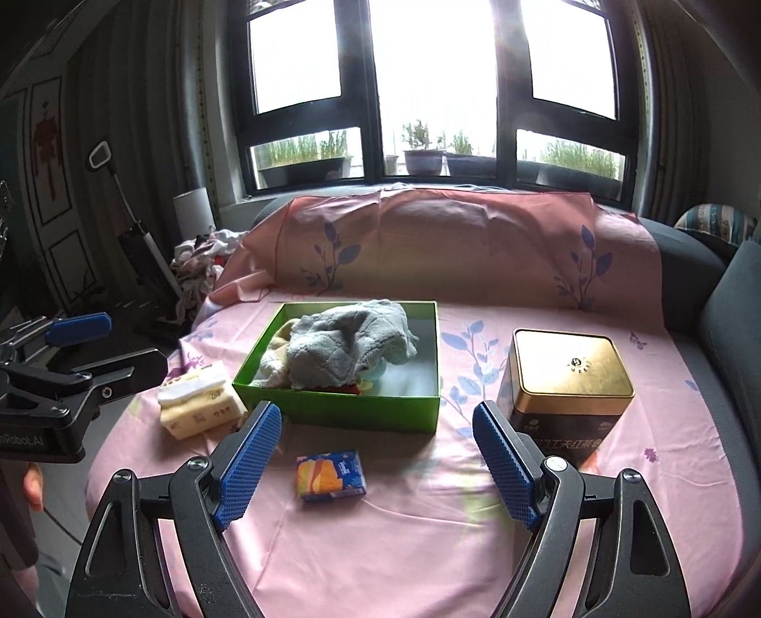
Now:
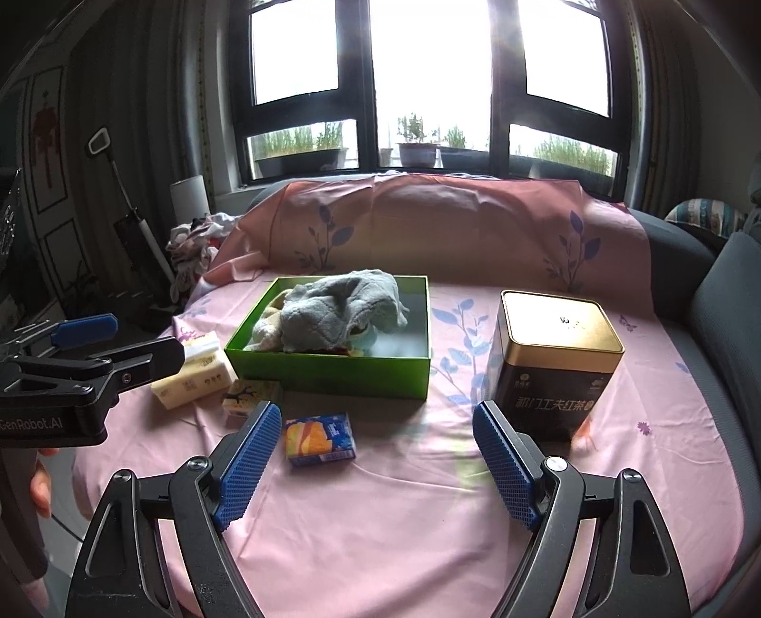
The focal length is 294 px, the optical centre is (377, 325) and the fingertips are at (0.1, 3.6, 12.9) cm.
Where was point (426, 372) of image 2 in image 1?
[436, 408]
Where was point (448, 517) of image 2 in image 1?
[455, 552]
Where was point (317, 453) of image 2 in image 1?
[328, 491]
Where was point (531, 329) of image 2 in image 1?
[542, 374]
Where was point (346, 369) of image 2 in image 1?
[355, 406]
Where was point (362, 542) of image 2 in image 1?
[372, 576]
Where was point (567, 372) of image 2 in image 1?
[576, 417]
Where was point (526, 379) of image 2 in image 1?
[535, 424]
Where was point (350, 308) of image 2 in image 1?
[359, 346]
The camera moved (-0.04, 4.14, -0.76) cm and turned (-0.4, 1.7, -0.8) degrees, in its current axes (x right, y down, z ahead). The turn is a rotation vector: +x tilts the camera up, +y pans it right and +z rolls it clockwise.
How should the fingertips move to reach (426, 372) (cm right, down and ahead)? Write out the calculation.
Match in image 1: (436, 408)
Lens distortion: too large to triangulate
Depth by eye ≈ 33.4 cm
Right of the camera = (x − centre x) × depth / focal length = (426 − 377) × 33.4 / 294 = 5.6 cm
Down from the camera = (y − centre y) × depth / focal length = (372 − 325) × 33.4 / 294 = 5.3 cm
From the fingertips = (right, down, depth) − fingertips = (5.6, 5.3, 33.4) − (0.1, 3.6, 12.9) = (5.5, 1.7, 20.5) cm
If I closed now, would that point be between the fingertips? no
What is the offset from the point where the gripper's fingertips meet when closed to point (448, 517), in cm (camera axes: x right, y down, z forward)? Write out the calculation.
Match in image 1: (455, 552)
Lens distortion: too large to triangulate
Depth by eye ≈ 23.3 cm
Right of the camera ≈ 6.8 cm
Down from the camera ≈ 18.5 cm
From the fingertips = (right, down, depth) − fingertips = (6.8, 18.5, 23.3) − (0.1, 3.6, 12.9) = (6.7, 14.9, 10.4) cm
If I closed now, would that point be between the fingertips? no
